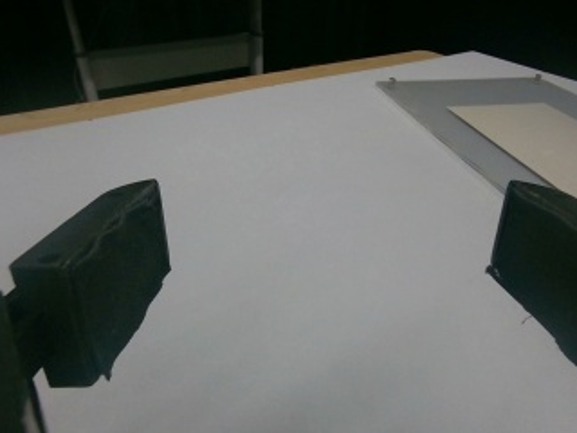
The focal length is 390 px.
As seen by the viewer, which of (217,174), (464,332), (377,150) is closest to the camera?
(464,332)

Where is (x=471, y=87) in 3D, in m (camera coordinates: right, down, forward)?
(0.242, -0.170, 0.504)

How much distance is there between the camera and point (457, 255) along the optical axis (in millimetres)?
235

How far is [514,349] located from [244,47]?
1.854 meters

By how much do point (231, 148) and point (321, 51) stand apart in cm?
247.9

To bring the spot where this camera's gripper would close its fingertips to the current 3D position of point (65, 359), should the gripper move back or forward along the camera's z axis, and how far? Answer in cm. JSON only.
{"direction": "back", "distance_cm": 4.0}

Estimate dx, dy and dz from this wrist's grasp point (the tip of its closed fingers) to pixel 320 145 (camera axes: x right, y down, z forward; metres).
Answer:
(0.019, -0.059, 0.242)

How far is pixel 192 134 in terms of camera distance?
0.357 meters

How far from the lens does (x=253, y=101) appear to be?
1.401ft

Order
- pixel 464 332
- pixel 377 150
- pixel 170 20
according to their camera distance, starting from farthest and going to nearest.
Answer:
1. pixel 170 20
2. pixel 377 150
3. pixel 464 332

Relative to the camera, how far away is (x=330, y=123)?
15.28 inches

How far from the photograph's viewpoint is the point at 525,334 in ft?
0.619

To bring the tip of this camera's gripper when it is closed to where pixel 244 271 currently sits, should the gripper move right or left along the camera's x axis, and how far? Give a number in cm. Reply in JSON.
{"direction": "left", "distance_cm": 3.4}

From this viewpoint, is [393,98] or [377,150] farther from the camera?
[393,98]

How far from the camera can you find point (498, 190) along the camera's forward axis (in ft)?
0.980

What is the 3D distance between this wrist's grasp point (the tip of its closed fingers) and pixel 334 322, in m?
0.103

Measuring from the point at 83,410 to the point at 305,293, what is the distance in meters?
0.109

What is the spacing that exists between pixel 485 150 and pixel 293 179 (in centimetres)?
19.0

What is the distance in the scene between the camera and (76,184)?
28.2cm

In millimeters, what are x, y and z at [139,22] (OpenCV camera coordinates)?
(-606, -793, 1621)

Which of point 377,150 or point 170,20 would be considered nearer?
point 377,150

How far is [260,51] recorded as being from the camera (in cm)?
180.9

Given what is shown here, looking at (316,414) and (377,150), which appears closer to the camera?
(316,414)

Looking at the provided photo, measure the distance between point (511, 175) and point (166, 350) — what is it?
0.291 m

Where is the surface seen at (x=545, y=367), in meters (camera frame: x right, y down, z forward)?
(0.119, 0.070, 0.174)

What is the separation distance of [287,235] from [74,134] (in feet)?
0.739

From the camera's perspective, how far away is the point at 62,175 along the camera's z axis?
291 millimetres
